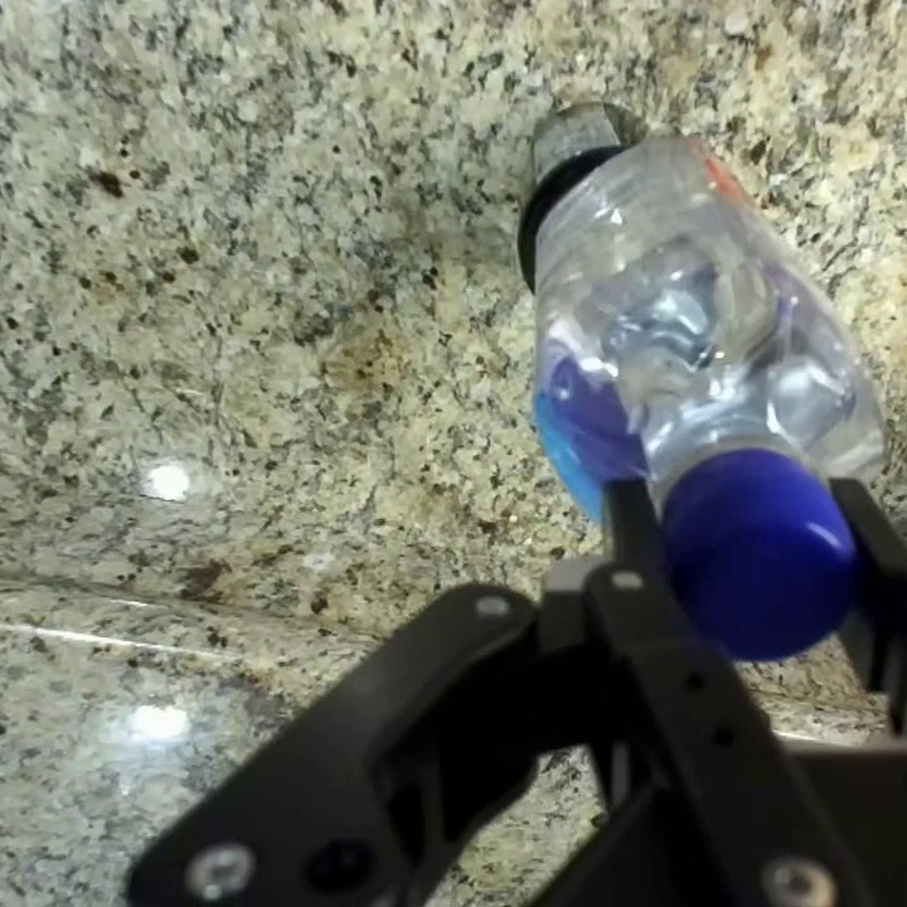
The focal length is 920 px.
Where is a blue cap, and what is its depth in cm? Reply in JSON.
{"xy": [762, 552], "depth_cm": 14.3}
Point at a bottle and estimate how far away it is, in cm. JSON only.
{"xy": [706, 394], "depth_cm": 17.7}
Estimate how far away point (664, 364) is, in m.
0.184
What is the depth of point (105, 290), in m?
0.420
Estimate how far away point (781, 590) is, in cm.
14.5
